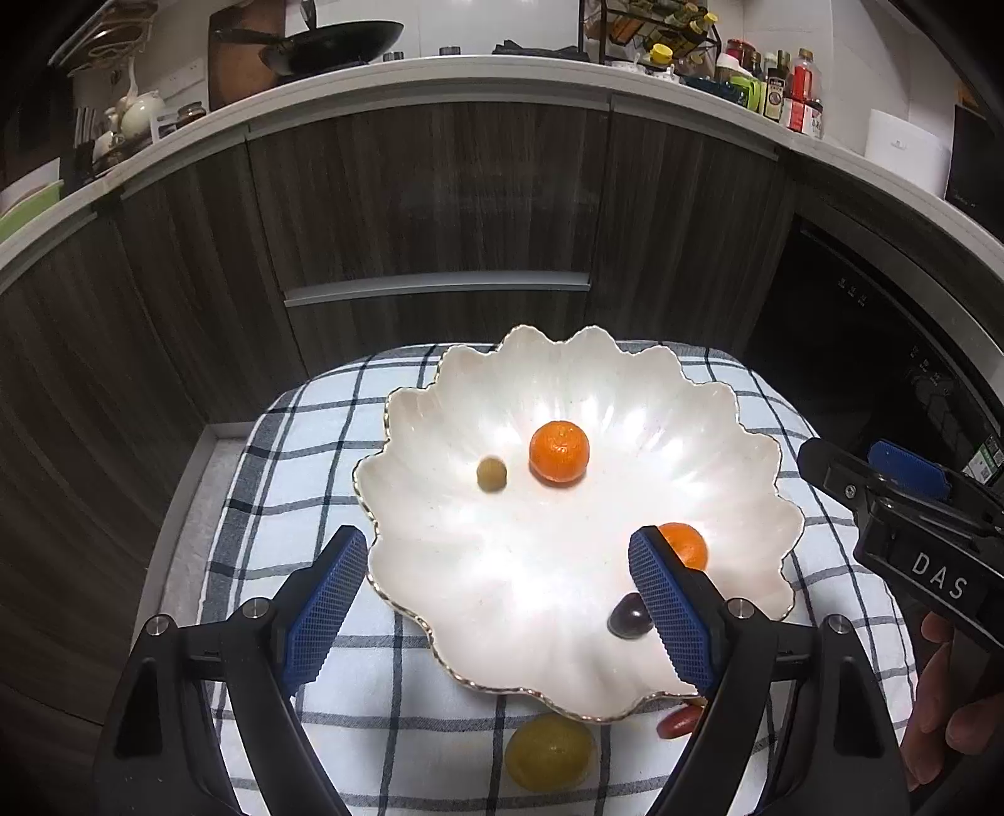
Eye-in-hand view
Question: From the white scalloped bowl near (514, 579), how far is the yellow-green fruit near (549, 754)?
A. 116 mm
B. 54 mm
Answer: A.

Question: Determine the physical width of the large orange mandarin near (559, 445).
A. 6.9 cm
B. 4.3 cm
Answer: B.

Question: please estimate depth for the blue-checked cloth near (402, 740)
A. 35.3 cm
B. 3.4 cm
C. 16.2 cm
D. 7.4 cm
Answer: C.

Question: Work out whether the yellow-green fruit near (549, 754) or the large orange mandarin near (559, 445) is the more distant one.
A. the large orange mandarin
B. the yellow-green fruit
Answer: A.

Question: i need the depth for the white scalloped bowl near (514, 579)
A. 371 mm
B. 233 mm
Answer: B.

